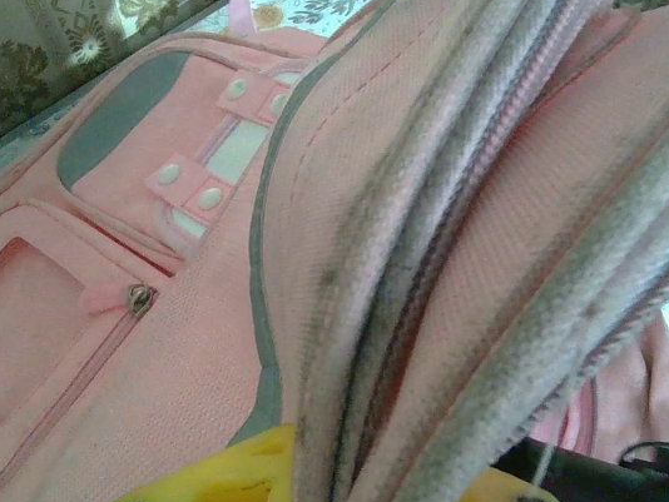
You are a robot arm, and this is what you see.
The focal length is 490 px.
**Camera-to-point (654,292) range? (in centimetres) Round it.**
The camera is separated from point (654,292) by 5cm.

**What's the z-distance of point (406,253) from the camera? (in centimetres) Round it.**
Point (406,253) sits 6cm from the camera.

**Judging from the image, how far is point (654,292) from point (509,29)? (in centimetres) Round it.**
Point (654,292) and point (509,29) are 4cm apart.

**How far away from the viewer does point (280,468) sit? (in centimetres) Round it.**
The camera depth at point (280,468) is 7cm.

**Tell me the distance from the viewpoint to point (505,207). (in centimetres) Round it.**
The camera is separated from point (505,207) by 6cm.

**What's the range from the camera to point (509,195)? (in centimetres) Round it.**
From the look of it, point (509,195) is 6cm from the camera.

